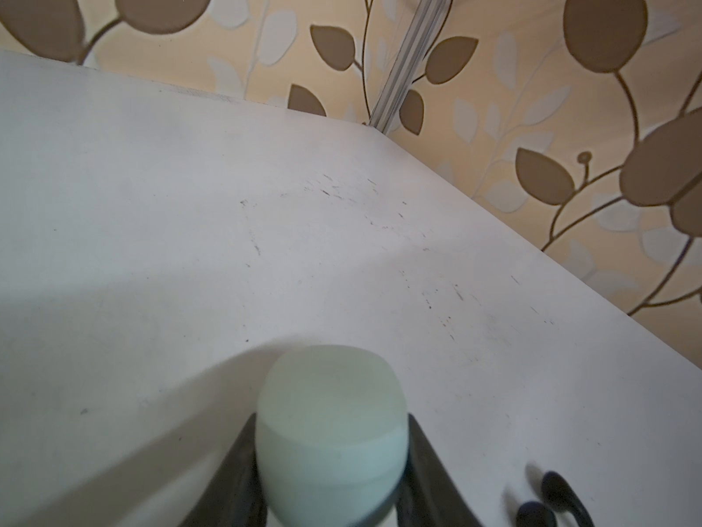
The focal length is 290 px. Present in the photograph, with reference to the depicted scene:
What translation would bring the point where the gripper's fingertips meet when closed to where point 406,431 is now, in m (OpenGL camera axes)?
(0.022, 0.008, 0.013)

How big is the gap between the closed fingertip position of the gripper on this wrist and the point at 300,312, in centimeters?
8.1

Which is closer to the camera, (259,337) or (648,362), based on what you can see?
(259,337)

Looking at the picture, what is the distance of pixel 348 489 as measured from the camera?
6.2 centimetres

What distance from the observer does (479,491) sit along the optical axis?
13.9cm

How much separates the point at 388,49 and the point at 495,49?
185mm

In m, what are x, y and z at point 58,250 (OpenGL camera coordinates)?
(-0.139, 0.006, -0.130)

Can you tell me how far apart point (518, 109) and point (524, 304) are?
1.205 ft

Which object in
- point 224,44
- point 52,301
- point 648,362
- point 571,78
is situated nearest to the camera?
point 52,301

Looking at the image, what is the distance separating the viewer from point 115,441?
9.3 cm

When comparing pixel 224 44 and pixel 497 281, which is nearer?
pixel 497 281

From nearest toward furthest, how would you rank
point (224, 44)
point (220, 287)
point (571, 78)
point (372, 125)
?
point (220, 287), point (224, 44), point (571, 78), point (372, 125)

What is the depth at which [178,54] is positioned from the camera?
1.127ft

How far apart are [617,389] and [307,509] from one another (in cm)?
31.1

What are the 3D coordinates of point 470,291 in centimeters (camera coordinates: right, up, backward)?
(10.8, -2.4, -27.4)

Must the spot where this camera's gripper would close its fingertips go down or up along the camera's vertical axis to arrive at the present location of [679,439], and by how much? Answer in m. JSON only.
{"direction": "down", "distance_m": 0.077}

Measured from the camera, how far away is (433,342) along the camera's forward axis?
20.0 cm

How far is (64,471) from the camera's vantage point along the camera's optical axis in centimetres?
8.3

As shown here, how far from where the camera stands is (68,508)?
7.8 cm

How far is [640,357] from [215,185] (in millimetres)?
450

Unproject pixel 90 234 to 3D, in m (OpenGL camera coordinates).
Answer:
(-0.136, 0.014, -0.144)

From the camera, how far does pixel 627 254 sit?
18.08 inches

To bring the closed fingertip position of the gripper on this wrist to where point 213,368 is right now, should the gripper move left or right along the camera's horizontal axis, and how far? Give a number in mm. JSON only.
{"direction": "left", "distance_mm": 53}

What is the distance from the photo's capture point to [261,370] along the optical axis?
0.436ft

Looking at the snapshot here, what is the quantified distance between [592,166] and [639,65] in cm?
12.3

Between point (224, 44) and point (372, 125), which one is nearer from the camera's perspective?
point (224, 44)

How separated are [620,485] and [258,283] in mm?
238
